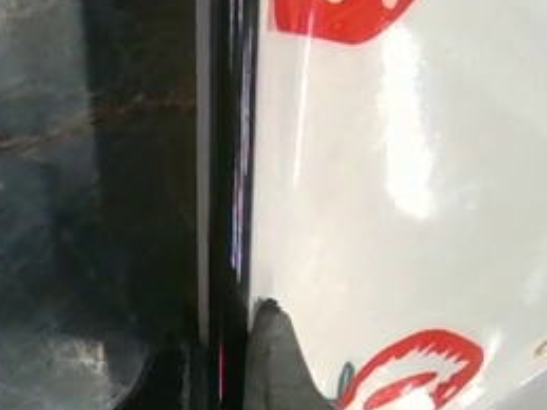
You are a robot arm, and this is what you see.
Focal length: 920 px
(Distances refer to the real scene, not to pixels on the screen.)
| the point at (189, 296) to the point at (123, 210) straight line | 2.7 cm. |
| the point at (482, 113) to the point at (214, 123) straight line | 6.7 cm. |
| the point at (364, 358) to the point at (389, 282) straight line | 2.1 cm. |
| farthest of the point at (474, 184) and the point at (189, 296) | The point at (474, 184). |
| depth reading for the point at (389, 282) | 18.4 cm. |
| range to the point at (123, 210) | 12.6 cm. |
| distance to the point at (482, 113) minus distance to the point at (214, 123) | 4.9 cm. |
